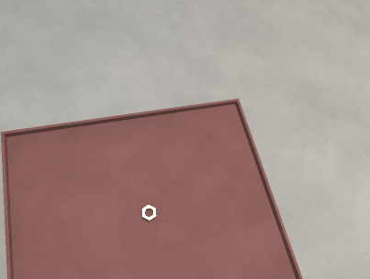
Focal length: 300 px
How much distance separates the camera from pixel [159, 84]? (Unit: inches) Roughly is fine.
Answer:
Looks like 14 in.
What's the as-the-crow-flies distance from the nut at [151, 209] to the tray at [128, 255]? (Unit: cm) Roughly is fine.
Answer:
5 cm or so.
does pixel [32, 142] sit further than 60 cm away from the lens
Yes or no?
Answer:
no
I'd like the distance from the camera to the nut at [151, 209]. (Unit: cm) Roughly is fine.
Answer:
Maybe 28 cm.
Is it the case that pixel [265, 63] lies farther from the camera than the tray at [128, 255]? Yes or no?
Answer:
yes
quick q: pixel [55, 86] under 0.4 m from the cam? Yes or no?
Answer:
yes
